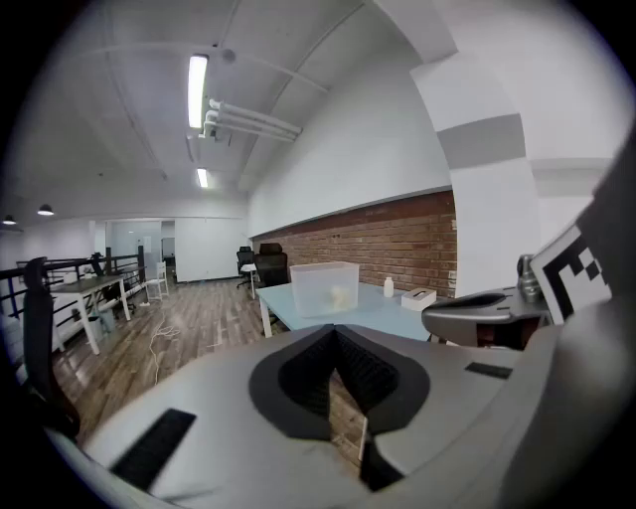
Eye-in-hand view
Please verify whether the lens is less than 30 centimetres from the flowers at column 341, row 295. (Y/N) N
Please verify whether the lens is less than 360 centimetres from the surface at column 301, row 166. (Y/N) Y
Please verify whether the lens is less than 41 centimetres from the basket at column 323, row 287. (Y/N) N
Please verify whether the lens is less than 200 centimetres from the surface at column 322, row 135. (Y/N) Y
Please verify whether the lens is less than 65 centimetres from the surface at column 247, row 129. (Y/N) N
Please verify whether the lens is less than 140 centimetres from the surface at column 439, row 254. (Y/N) Y
